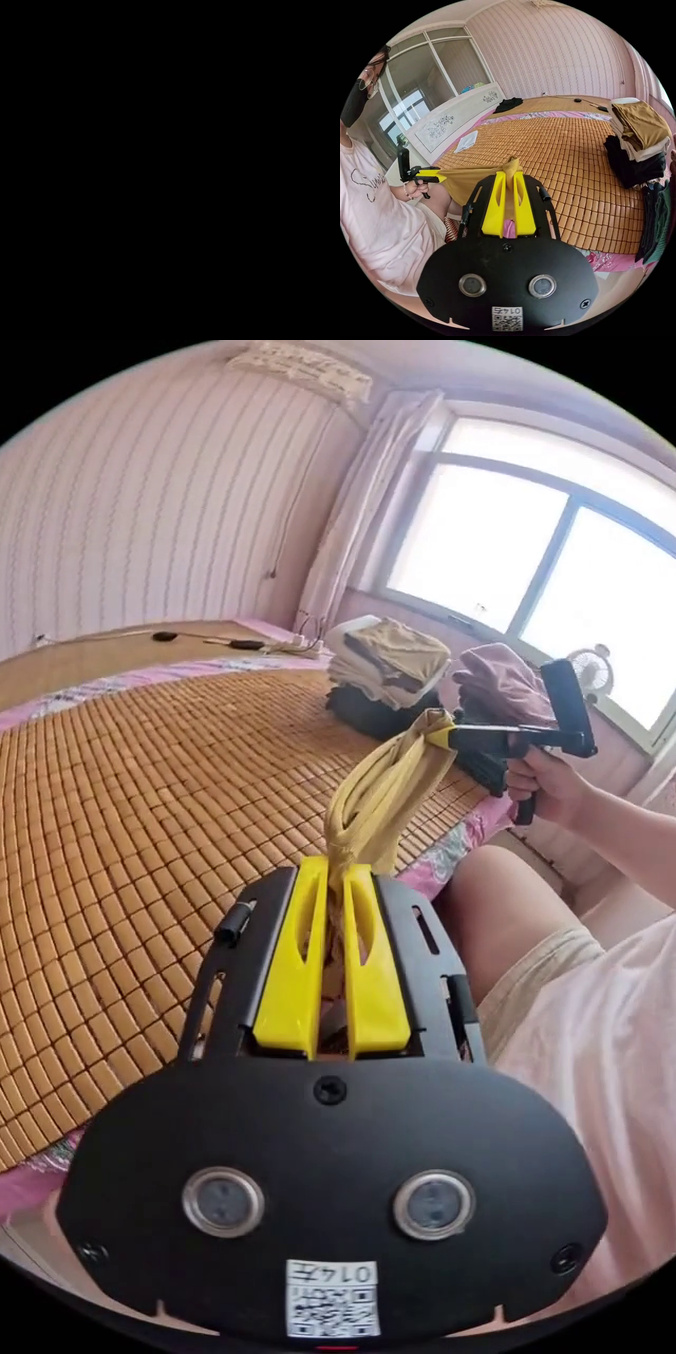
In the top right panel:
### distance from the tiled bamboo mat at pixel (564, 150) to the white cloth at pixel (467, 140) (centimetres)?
That's roughly 87.6 cm.

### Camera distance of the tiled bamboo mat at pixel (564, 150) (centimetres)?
Roughly 41.9 cm from the viewpoint.

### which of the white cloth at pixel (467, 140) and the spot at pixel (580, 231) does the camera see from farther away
The farther one is the white cloth at pixel (467, 140).

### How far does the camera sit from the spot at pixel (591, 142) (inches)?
15.4 in, roughly.

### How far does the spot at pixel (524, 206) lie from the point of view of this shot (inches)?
2.9 in from the camera.

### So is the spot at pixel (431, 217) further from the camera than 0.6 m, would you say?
nope

